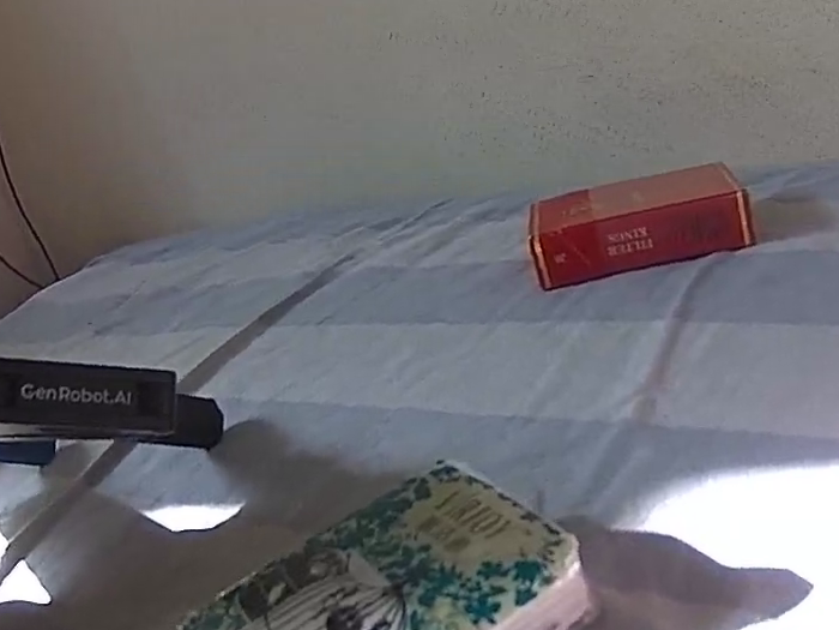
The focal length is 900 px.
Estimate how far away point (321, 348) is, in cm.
36.0
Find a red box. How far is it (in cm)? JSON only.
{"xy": [682, 215], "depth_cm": 32.5}
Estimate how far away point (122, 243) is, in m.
0.734
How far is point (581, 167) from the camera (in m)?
0.485
